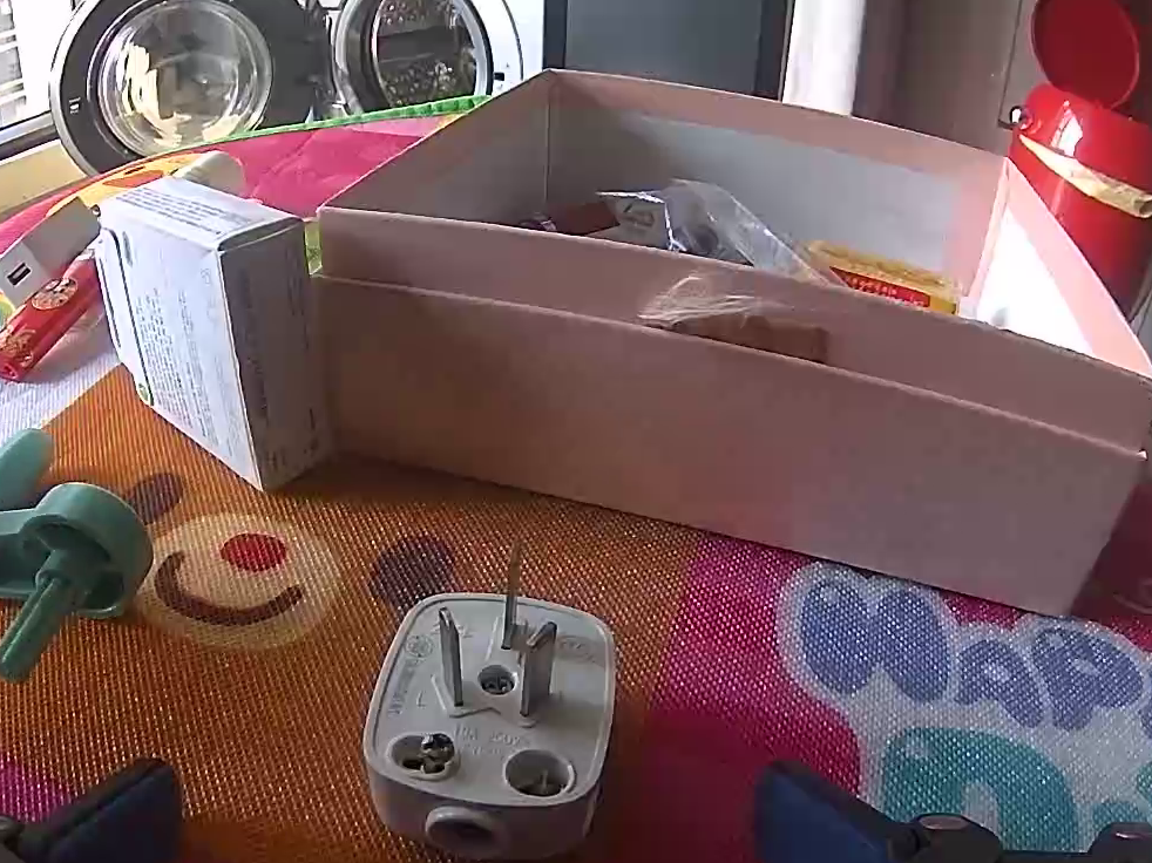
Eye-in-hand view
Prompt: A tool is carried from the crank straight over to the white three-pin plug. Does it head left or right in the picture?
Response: Right.

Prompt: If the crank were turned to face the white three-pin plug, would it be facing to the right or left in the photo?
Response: Right.

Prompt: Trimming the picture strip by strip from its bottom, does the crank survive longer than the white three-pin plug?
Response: Yes.

